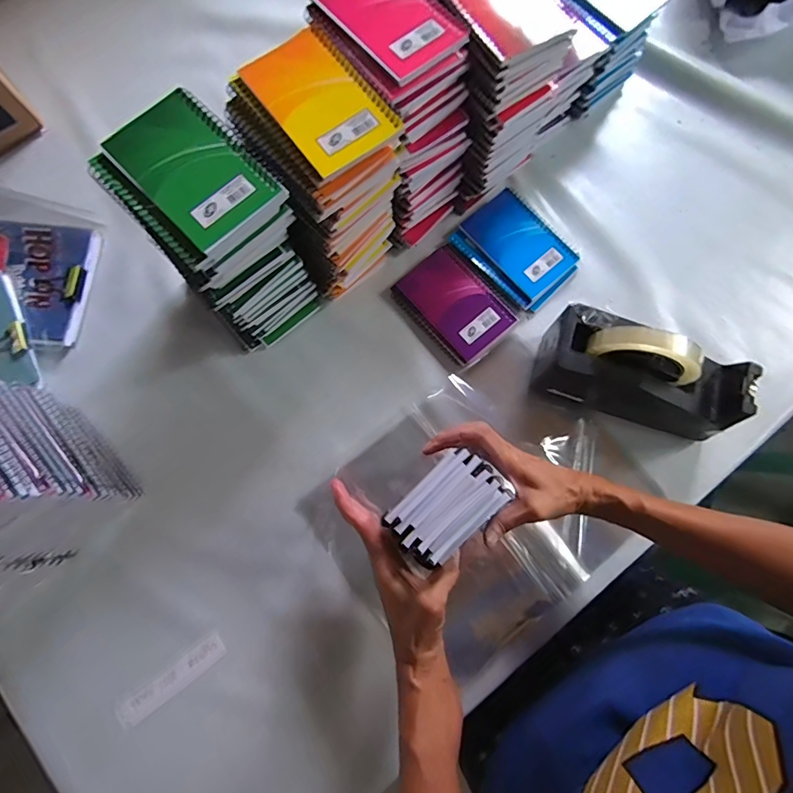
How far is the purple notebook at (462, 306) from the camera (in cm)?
54.8
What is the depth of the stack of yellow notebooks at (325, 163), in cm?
47.3
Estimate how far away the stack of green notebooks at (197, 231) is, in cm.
45.8
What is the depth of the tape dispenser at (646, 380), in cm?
48.0
